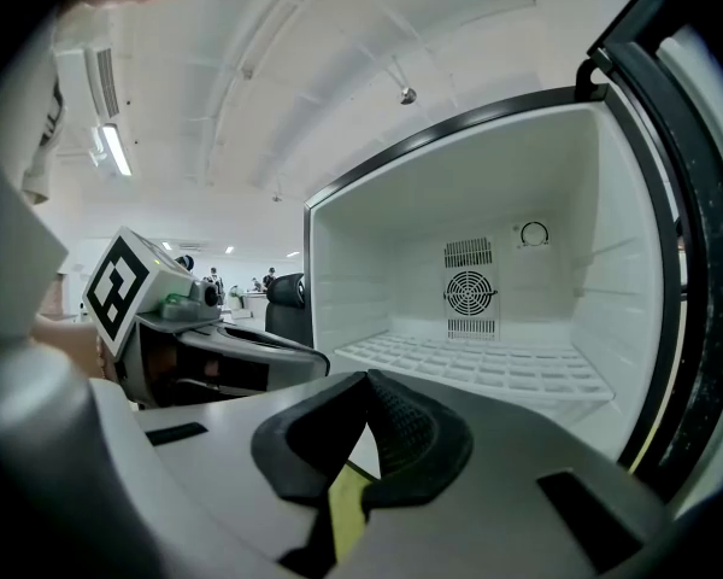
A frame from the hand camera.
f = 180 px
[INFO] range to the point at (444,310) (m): 0.348
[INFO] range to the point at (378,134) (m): 2.416
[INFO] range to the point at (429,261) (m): 0.365
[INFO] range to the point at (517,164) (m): 0.134
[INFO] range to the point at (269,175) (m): 3.193
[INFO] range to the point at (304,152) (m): 2.764
